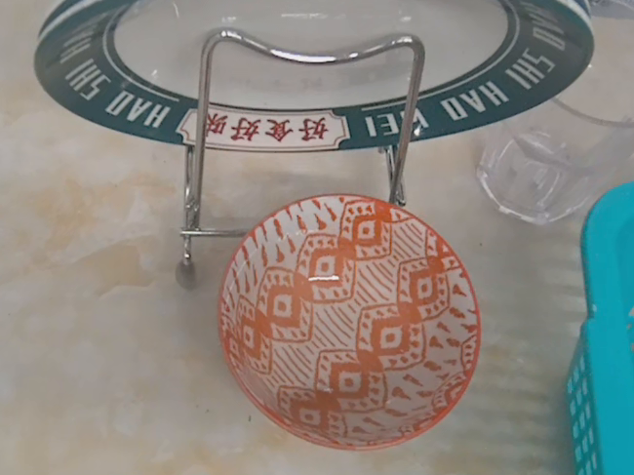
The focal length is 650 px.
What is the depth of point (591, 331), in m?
0.24
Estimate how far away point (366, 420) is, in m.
0.30
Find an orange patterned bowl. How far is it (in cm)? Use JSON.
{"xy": [344, 298], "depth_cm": 33.3}
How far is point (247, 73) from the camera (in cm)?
27.6
